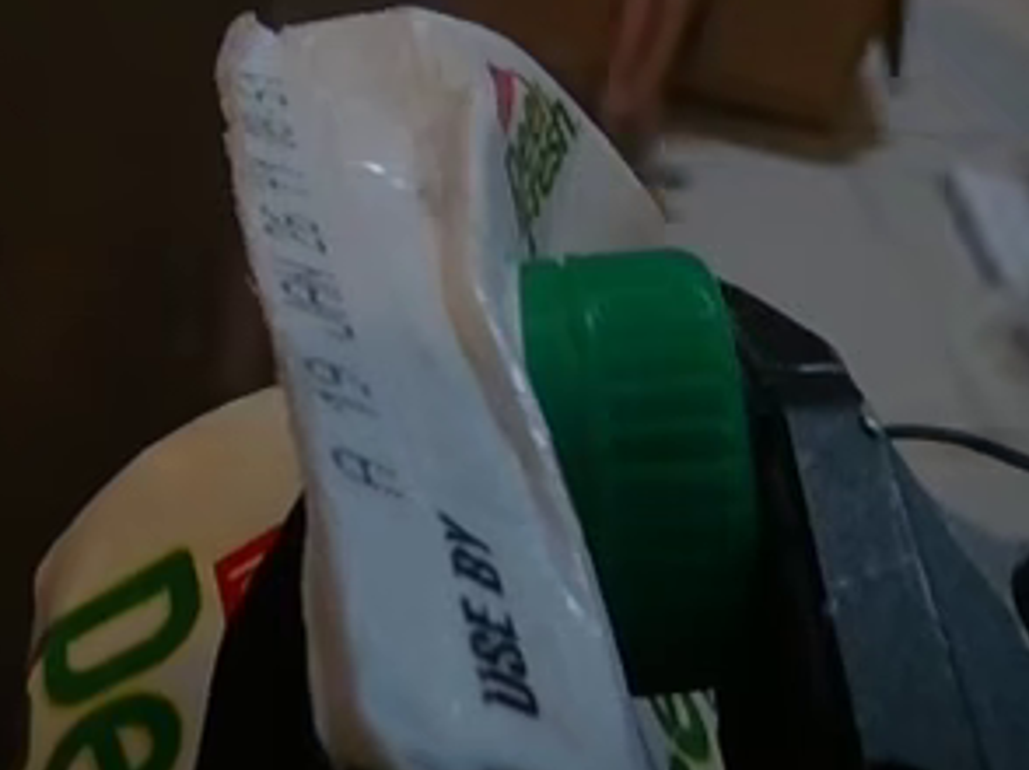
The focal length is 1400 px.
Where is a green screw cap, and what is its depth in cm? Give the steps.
Location: (645, 439)
Endpoints: (610, 254), (709, 684)
Size in pixels = √((709 − 610)² + (684 − 254)²) = 441 px
Real size ≈ 2.5 cm
Distance = focal length × real size ÷ size in pixels = 1400 × 2.5 ÷ 441 = 7.9 cm
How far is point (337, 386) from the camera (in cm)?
6.7
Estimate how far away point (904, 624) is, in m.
0.067
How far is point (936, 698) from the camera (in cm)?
6.5
